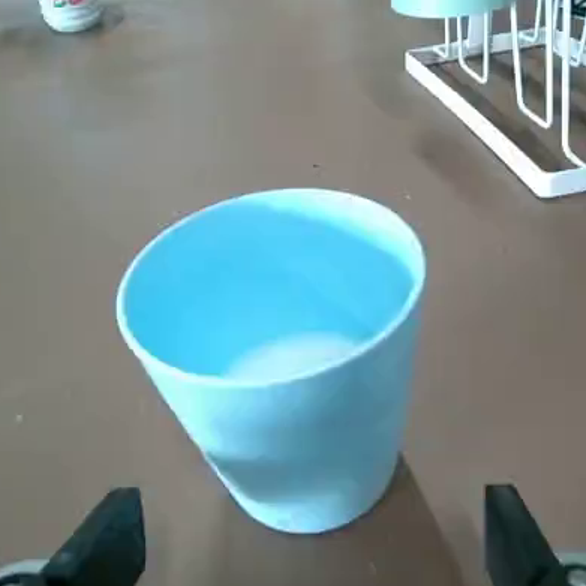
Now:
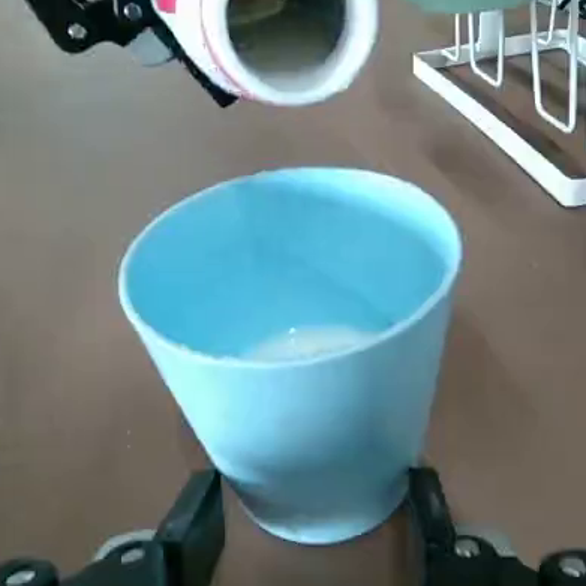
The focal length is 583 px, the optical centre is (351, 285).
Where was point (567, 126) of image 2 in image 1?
[545, 122]
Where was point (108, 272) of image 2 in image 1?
[120, 261]
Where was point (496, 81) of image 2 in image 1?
[482, 78]
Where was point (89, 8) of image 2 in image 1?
moved
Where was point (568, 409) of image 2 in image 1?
[533, 380]
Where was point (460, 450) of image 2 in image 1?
[437, 416]
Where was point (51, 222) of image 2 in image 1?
[65, 216]
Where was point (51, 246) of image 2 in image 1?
[66, 238]
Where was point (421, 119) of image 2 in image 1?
[411, 115]
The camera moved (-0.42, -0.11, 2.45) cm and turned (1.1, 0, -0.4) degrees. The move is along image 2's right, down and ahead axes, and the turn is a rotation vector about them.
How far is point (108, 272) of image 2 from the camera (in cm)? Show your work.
In image 1: (120, 261)
Lens distortion: small
Corrected for the turn = (120, 261) rotated by (-1.1, 0, 0.4) degrees = (120, 271)
Disparity in x = 120 − 108 = 12 px
Pixels from centre = 120 − 351 = -231 px
Depth = (focal length × move right − pixels from centre × move ahead) / disparity = (583 × (-0.42) − (-231) × 2.45) / 12 = (-244.86 − (-565.95)) / 12 = 321.09 / 12 = 26.8 cm
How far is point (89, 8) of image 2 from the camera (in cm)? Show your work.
In image 1: it moved, so can't triangulate
Estimated depth ≈ 19.7 cm
